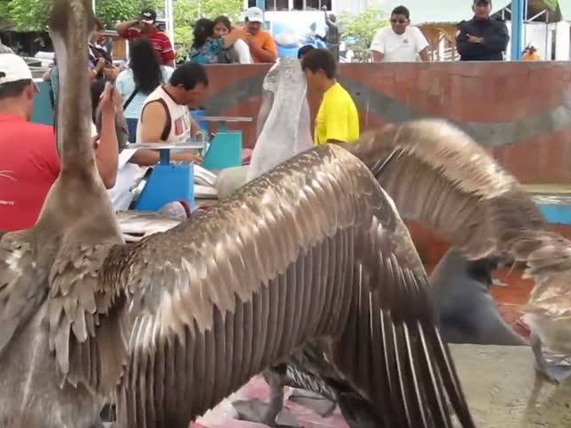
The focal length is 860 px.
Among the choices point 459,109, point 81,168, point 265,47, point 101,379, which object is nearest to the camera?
point 101,379

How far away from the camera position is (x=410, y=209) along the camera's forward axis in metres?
3.98

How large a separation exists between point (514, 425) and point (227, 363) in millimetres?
2064

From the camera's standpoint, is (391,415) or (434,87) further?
(434,87)

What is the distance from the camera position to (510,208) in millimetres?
3628

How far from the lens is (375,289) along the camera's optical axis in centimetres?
295

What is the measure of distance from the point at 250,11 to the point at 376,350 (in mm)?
8313

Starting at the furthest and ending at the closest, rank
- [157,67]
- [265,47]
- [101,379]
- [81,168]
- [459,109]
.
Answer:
[265,47] > [459,109] > [157,67] > [81,168] > [101,379]

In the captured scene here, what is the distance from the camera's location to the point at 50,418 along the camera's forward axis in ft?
8.83

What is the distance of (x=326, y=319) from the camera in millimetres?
2842

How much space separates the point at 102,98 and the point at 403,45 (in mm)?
6069

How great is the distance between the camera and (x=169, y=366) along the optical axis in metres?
2.53

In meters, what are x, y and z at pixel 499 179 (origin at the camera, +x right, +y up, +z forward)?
(0.90, 0.14, 3.66)

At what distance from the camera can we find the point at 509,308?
6631 millimetres

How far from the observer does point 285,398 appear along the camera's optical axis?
443cm

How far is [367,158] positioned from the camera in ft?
12.8

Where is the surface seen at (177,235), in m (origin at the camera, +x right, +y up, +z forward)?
(-0.33, -0.07, 2.62)

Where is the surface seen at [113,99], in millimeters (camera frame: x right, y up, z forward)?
(-892, 596, 4420)

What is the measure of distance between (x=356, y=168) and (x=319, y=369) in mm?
965

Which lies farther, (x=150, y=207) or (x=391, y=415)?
(x=150, y=207)

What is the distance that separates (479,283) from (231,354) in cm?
269

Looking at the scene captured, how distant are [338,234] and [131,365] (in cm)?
80

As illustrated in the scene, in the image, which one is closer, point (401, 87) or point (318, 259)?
point (318, 259)
